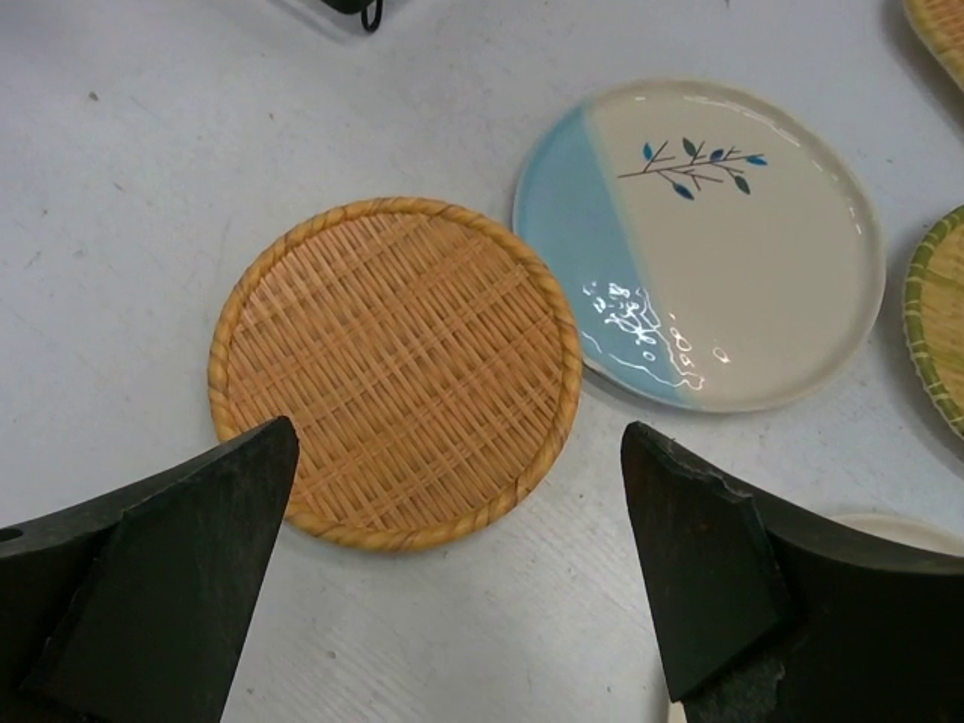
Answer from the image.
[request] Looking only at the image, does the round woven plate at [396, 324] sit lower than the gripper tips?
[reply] no
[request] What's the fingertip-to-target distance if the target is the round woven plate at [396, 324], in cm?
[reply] 16.1 cm
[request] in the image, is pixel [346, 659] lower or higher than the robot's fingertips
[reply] lower
